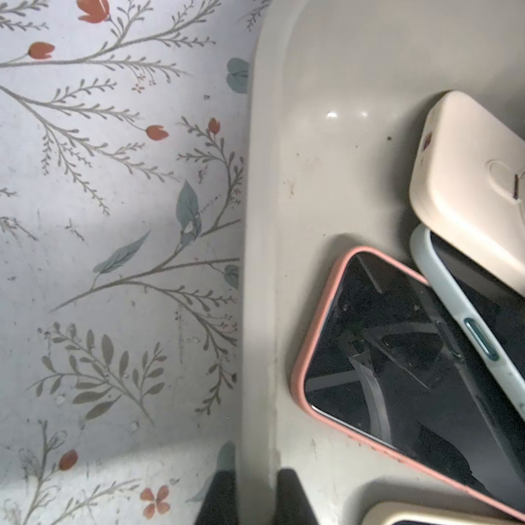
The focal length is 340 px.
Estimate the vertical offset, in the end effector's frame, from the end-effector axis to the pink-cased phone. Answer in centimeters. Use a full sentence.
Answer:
Relative to where the jaws point in the wrist view, the pink-cased phone is 0.3 centimeters up.
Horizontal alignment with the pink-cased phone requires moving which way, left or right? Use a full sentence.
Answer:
In this image, the pink-cased phone sits on the gripper's right.
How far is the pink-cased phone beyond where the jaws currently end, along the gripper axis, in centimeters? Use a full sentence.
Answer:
The remaining forward travel before the fingers are even with the pink-cased phone is 4.8 centimeters.
